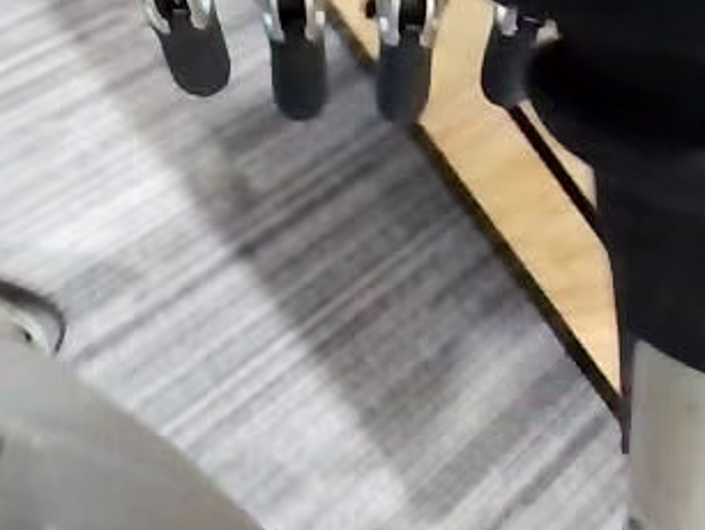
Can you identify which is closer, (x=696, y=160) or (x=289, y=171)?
(x=696, y=160)

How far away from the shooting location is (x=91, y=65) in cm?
63.0

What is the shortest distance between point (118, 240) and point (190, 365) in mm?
124

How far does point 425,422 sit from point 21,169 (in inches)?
16.37

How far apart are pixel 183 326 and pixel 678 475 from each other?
556 millimetres

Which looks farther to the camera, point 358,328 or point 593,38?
point 358,328

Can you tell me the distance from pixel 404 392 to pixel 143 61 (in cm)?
38.5

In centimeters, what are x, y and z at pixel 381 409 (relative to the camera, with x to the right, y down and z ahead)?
(2.7, 13.2, 63.4)

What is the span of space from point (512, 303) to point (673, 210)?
63.0cm

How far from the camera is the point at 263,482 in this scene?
0.60m

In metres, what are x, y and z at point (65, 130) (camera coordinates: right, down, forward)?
(-0.248, -0.117, 0.615)

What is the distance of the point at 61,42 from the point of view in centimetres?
62.9

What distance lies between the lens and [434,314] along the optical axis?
26.03 inches

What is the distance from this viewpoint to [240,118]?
65.4 centimetres

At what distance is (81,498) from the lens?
15.0 centimetres

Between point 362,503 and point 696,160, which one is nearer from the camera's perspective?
point 696,160

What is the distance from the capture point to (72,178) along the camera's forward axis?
60.8 cm

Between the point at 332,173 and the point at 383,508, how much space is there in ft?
1.02

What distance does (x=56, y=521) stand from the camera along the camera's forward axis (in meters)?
0.14

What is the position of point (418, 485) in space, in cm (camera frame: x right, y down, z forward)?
(6.0, 20.0, 62.9)

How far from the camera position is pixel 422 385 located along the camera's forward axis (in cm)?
64.5
